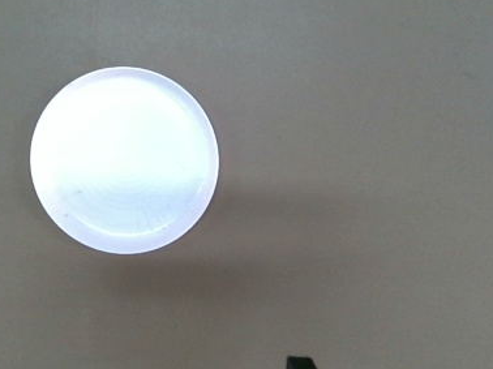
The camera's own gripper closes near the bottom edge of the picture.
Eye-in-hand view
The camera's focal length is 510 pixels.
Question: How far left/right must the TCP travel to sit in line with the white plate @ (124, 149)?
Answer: Left: 3.7 cm.

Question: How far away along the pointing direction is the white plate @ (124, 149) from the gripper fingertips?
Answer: 35.3 cm.

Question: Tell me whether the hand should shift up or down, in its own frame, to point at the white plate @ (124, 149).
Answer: Up.

